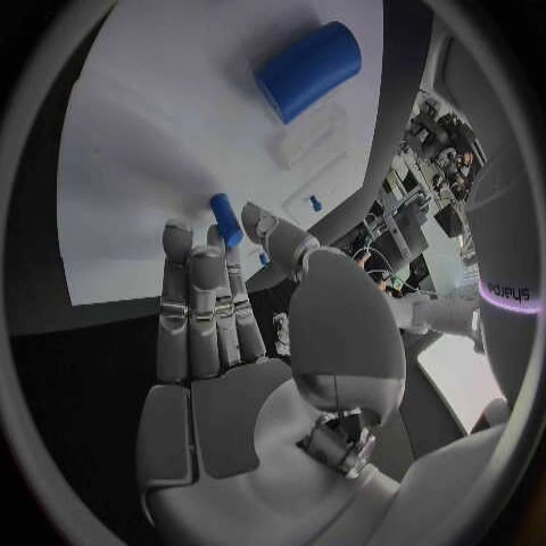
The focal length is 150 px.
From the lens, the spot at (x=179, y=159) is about 3.2 inches away.
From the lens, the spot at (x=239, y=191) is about 5.8 inches away.
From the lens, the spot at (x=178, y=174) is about 3.6 inches away.
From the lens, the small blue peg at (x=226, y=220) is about 4.6 inches away.
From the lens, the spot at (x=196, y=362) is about 3.0 inches away.
